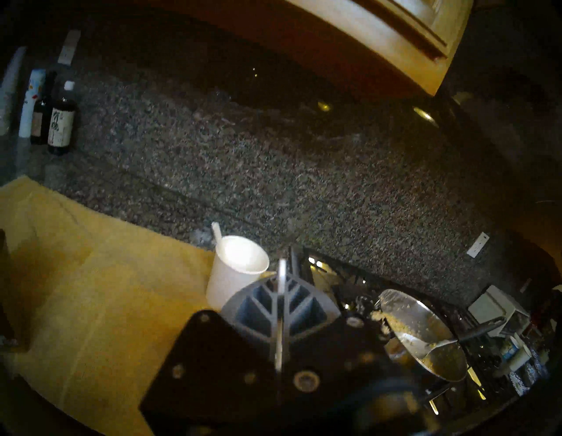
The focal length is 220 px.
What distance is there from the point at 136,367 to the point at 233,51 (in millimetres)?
644

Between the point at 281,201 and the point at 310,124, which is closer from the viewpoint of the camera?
the point at 310,124

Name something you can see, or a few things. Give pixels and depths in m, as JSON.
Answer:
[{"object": "white paper cup", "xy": [235, 274], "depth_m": 0.294}]

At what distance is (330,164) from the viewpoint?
60.9 centimetres

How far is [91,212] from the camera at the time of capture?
0.376 meters

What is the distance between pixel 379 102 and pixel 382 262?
541 millimetres

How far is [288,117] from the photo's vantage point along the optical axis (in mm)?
549

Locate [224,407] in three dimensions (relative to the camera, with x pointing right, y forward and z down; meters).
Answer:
(-0.014, 0.045, 0.046)

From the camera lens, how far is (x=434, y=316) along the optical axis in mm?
392

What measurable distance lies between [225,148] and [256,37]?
278mm

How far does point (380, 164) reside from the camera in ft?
2.017

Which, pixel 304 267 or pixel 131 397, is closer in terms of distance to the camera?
pixel 131 397

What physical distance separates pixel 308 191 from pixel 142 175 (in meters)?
0.495

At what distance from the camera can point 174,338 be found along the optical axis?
0.881 ft

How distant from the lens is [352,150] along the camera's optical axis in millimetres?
594

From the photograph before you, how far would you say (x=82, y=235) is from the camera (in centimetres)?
32.2

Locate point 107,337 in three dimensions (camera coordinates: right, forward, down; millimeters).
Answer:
(-215, 221, 148)

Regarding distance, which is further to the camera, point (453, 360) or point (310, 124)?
point (310, 124)
